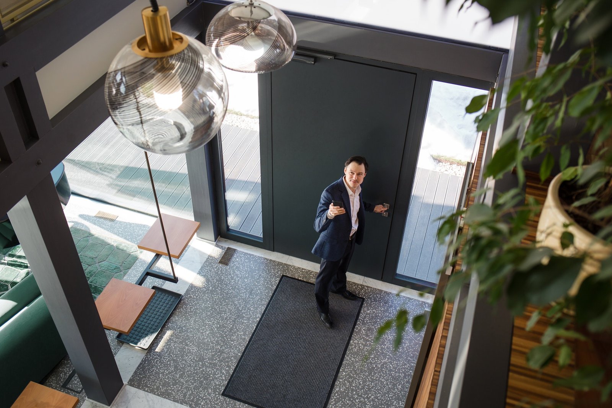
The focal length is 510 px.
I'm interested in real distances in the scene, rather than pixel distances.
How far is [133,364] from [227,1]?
3008mm

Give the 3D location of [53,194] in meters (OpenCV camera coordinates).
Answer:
(-1.37, -0.05, 2.79)

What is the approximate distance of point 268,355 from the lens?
4344mm

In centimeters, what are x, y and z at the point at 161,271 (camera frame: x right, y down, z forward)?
(-138, 65, 493)

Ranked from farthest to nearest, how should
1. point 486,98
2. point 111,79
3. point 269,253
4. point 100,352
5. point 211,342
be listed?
point 269,253
point 211,342
point 100,352
point 111,79
point 486,98

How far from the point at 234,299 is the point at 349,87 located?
86.6 inches

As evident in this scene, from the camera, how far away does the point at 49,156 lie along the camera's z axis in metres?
2.65

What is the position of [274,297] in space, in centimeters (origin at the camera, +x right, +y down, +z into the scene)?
(-30, 87, 481)

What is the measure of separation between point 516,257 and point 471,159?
3626mm

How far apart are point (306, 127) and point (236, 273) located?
1648 mm

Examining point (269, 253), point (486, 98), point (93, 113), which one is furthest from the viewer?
point (269, 253)

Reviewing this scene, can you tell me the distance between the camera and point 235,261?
514 centimetres

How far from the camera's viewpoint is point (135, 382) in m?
4.11

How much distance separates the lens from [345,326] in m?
4.61

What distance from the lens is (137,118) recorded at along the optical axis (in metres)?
1.20

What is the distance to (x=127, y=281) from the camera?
491 cm

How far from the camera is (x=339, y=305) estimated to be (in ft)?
15.7

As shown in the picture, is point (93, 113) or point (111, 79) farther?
point (93, 113)

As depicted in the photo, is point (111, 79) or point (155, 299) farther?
point (155, 299)

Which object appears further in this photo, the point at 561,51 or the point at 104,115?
the point at 104,115

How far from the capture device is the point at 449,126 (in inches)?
156

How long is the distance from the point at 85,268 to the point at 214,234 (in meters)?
1.28

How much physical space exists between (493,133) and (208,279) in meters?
3.37
